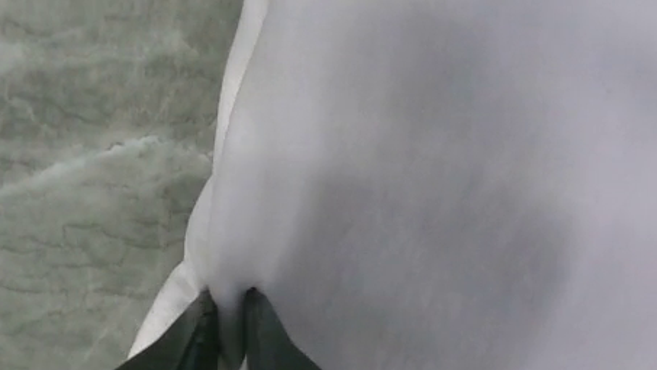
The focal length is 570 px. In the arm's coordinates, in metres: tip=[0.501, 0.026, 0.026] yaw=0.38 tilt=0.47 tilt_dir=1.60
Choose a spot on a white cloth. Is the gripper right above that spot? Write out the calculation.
White cloth: pixel (454, 186)
Where the gripper would land: (228, 293)
Gap right in the image ≈ 0.061 m
Gap up in the image ≈ 0.027 m
Image right, in the arm's axes = (cos(yaw), sin(yaw)) = (cos(0.38), sin(0.38)) = (0.929, 0.371)
Image up, in the arm's axes = (-sin(yaw), cos(yaw)) = (-0.371, 0.929)
Move = gap right · image right + gap up · image up = 0.061 · (0.929, 0.371) + 0.027 · (-0.371, 0.929) = (0.047, 0.048) m
Goal = tip + move = (0.501, 0.026) + (0.047, 0.048) = (0.548, 0.074) m
Distance to move = √(0.047² + 0.048²) = 0.067 m
Lined up (within 0.02 m)? 0.067 ≥ 0.02, so no
